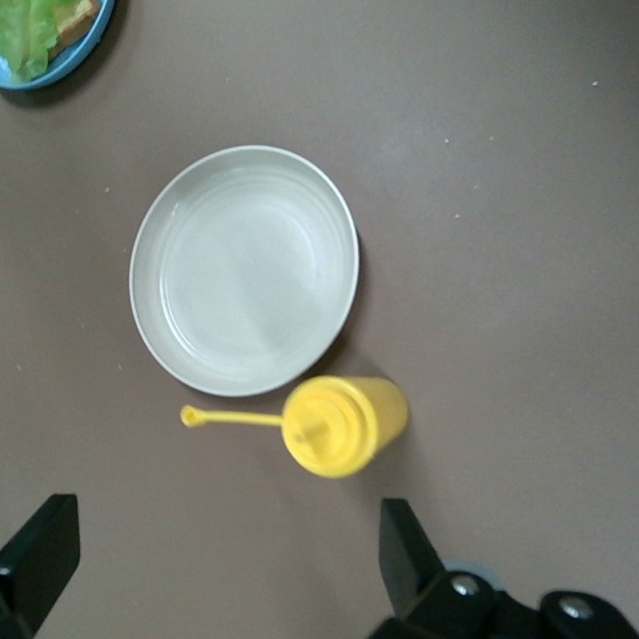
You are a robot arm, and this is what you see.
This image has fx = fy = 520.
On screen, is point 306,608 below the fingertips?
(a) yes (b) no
(a) yes
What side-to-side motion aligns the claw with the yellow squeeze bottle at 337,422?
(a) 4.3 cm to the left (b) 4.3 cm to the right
(b) 4.3 cm to the right
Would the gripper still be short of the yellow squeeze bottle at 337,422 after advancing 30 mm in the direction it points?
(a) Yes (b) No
(a) Yes
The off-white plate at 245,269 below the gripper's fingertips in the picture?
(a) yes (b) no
(b) no
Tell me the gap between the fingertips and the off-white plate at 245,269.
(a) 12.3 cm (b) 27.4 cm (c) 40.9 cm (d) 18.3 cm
(b) 27.4 cm
